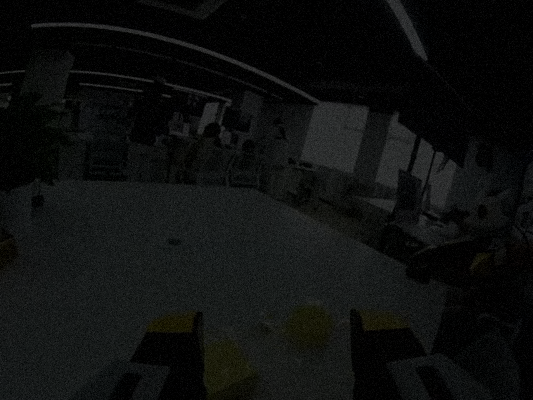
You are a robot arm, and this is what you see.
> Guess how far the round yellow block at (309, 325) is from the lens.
314 millimetres from the camera.
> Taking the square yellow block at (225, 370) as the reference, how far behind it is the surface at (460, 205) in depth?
The surface at (460, 205) sits 2995 millimetres further back.
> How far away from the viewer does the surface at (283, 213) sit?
Estimated at 1042 millimetres.
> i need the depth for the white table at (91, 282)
It's roughly 301 millimetres from the lens.
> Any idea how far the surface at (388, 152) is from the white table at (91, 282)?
It comes to 5415 millimetres.
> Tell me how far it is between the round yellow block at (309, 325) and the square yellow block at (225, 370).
Best guess: 160 millimetres.
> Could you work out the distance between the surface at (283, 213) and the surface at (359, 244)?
Looks like 371 millimetres.
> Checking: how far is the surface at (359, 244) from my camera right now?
Close to 862 millimetres.
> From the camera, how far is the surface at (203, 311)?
Roughly 343 millimetres from the viewpoint.
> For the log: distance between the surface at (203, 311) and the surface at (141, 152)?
I'd say 2540 millimetres.
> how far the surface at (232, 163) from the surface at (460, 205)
4258 millimetres or so.
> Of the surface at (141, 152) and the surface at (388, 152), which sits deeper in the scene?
The surface at (388, 152) is the more distant one.
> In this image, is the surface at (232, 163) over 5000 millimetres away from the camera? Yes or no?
No
